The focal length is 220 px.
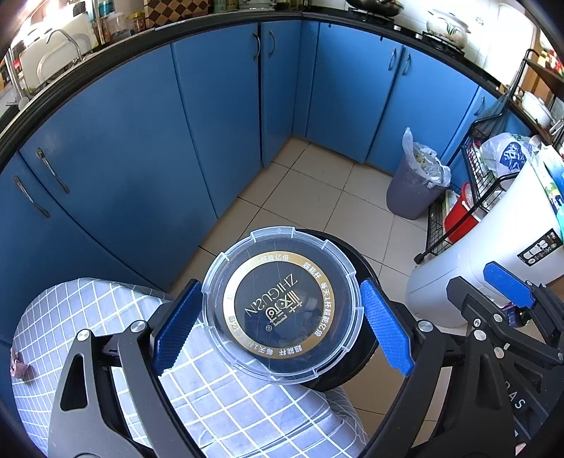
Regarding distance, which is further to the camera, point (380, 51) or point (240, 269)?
point (380, 51)

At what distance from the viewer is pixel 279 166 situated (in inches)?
44.54

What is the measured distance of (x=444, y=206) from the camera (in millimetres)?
838

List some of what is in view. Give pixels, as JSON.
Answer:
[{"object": "round clear plastic lid", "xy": [282, 306]}]

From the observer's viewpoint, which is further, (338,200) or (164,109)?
(338,200)

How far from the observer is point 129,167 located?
15.12 inches

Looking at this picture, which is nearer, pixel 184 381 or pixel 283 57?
pixel 184 381

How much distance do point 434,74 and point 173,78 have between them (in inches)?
37.52

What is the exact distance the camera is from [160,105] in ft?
1.242

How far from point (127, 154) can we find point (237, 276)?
440 millimetres

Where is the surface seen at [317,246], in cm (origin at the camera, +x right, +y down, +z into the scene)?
(1.9, 1.0, 11.5)

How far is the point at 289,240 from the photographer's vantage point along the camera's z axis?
11.6cm

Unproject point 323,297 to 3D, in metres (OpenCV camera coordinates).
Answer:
(0.021, 0.035, 0.104)

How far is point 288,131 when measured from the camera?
1153mm

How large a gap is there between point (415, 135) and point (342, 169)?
1.483 ft

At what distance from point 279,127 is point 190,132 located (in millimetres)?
589

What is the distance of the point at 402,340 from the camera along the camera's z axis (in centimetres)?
6.3

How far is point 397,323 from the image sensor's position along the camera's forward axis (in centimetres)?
7.1
